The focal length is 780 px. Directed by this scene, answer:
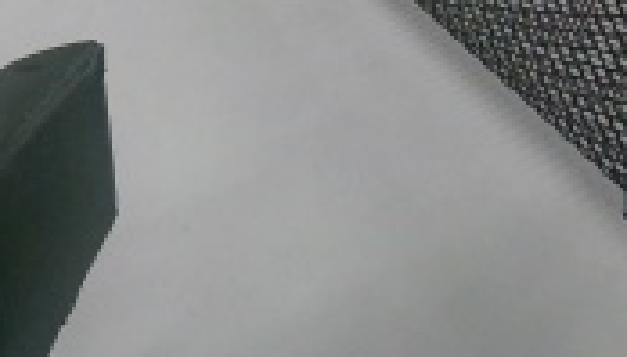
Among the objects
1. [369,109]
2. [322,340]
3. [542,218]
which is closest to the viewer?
[322,340]

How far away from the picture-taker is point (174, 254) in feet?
0.538

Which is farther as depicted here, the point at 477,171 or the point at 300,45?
the point at 300,45

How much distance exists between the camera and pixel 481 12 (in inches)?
8.53

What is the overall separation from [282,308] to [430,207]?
0.041 m

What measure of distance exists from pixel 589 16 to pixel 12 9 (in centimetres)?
16.2

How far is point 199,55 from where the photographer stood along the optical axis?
0.670ft

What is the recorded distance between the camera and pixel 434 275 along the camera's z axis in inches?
6.38

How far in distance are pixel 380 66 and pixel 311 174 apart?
0.041 metres

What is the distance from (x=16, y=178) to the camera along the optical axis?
3.14 inches

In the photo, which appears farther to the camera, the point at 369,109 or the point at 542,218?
the point at 369,109

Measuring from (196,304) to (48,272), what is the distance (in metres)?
0.070

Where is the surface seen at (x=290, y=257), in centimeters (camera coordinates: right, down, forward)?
(-0.5, 1.6, 16.4)

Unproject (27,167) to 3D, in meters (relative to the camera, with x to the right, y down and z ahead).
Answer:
(-0.030, -0.001, 0.082)

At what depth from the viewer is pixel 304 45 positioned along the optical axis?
20.8cm

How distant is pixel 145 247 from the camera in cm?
16.5

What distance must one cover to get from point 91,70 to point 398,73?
115mm

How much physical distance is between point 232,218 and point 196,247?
1.0 centimetres

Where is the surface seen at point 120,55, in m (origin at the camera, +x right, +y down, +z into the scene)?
(-0.050, -0.032, 0.203)

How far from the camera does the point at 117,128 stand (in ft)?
0.613

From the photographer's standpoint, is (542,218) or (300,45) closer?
(542,218)

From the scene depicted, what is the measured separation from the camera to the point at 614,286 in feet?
0.530

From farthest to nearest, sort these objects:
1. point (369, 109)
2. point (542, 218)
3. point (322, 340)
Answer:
point (369, 109), point (542, 218), point (322, 340)
